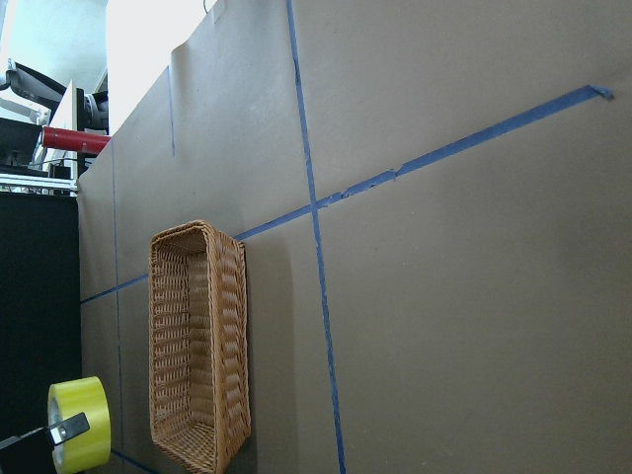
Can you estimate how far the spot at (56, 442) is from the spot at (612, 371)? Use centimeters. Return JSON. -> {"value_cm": 52.9}
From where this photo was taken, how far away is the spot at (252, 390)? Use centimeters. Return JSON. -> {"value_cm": 63.7}
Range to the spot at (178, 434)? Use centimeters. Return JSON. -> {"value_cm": 73.6}
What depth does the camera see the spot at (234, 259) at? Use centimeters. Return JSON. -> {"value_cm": 64.3}
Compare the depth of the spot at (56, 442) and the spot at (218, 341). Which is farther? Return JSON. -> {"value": "spot at (218, 341)"}
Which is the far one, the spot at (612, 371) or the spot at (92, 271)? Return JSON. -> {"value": "spot at (92, 271)"}
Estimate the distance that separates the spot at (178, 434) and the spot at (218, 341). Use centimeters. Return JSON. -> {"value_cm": 25.3}
